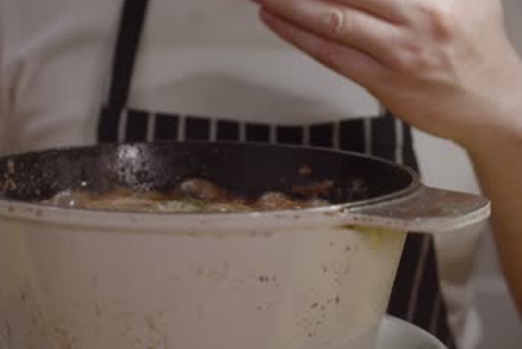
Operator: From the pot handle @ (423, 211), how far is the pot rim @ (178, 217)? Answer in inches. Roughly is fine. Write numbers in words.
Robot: Five inches.
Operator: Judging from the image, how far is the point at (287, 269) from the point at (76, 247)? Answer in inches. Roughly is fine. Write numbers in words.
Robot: Four inches.
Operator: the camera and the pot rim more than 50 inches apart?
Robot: No.
